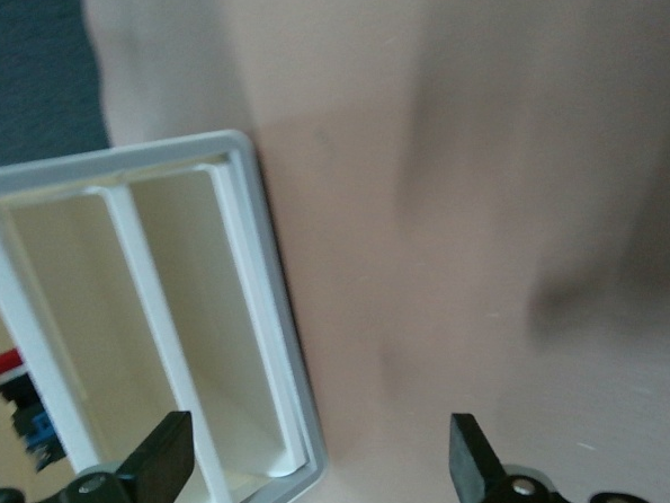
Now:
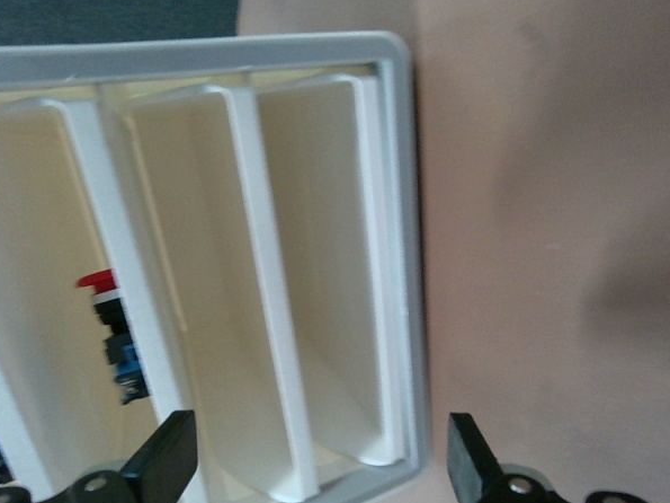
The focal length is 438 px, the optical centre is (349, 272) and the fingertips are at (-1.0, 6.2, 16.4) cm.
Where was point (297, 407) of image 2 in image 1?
[205, 442]
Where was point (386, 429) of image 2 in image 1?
[287, 443]
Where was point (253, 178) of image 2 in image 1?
[137, 254]
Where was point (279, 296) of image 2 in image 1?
[173, 346]
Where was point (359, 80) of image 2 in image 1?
[215, 167]
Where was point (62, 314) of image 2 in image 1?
out of view
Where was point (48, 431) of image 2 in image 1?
out of view
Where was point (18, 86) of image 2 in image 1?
out of view
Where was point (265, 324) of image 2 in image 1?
[165, 373]
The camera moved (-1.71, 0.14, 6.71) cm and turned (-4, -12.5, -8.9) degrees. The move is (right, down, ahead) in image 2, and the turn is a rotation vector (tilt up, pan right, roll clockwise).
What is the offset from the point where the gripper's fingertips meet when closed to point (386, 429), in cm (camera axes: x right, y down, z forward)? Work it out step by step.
Match in image 1: (287, 443)
Lens distortion: small
With the camera's turn undone = (287, 443) rotated by (4, 12.5, 8.9) degrees = (361, 403)
Shift in y = 403 - 429 = -26 px
Pixels from centre = 403 - 272 = 131 px
Depth = (focal length * move down - pixels from centre * move ahead) / shift = (438 * 0.14 - 131 * 6.71) / (-26) = (61.32 - 879.01) / (-26) = -817.69 / (-26) = 31.4 cm
Right of the camera = (x - centre x) * depth / focal length = (386 - 349) * 31.4 / 438 = 2.7 cm
Down from the camera = (y - centre y) * depth / focal length = (429 - 272) * 31.4 / 438 = 11.3 cm
Offset = (right, down, depth) - fingertips = (2.7, 11.3, 31.4) - (-1.0, 6.2, 16.4) = (3.7, 5.1, 15.0) cm
If I closed now, would that point be between the fingertips? no
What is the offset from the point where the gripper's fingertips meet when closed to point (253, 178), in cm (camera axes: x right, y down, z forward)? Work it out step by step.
Match in image 1: (137, 254)
Lens distortion: small
With the camera's turn undone = (137, 254) rotated by (4, 12.5, 8.9) degrees = (251, 202)
Shift in y = 202 - 178 = 24 px
Pixels from centre = 202 - 272 = -70 px
Depth = (focal length * move down - pixels from centre * move ahead) / shift = (438 * 0.14 - (-70) * 6.71) / 24 = (61.32 - (-469.7)) / 24 = 531.02 / 24 = 22.1 cm
Right of the camera = (x - centre x) * depth / focal length = (253 - 349) * 22.1 / 438 = -4.8 cm
Down from the camera = (y - centre y) * depth / focal length = (178 - 272) * 22.1 / 438 = -4.7 cm
Offset = (right, down, depth) - fingertips = (-4.8, -4.7, 22.1) - (-1.0, 6.2, 16.4) = (-3.8, -10.9, 5.7) cm
If I closed now, would that point be between the fingertips? no
